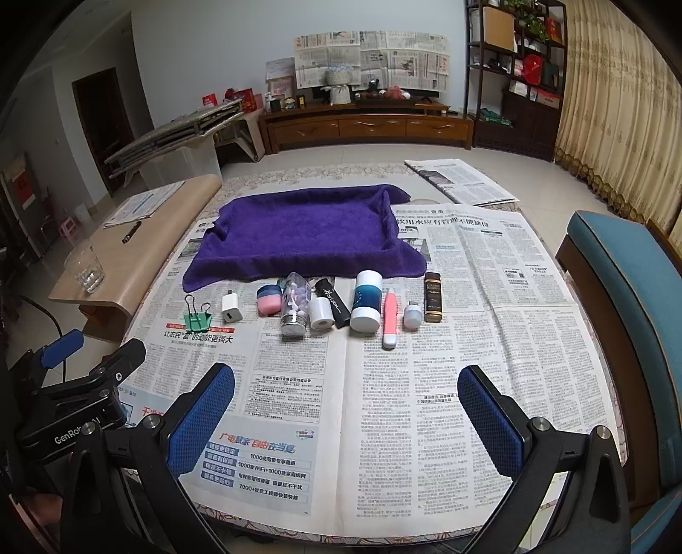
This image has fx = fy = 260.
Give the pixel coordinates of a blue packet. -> I can't tell, because I don't see any blue packet.
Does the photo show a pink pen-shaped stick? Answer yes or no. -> yes
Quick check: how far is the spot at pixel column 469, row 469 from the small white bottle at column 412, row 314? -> Between the spot at pixel column 469, row 469 and the small white bottle at column 412, row 314, the distance is 192 millimetres.
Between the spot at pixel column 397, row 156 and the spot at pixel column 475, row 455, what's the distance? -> In the real scene, the spot at pixel column 397, row 156 and the spot at pixel column 475, row 455 are separated by 1997 millimetres, point to point.
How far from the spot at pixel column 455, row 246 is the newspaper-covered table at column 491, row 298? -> Taking depth into account, the newspaper-covered table at column 491, row 298 and the spot at pixel column 455, row 246 are 122 millimetres apart.
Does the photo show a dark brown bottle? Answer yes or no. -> yes
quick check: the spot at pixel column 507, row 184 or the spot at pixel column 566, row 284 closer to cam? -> From the camera's viewpoint, the closer of the spot at pixel column 507, row 184 and the spot at pixel column 566, row 284 is the spot at pixel column 566, row 284.
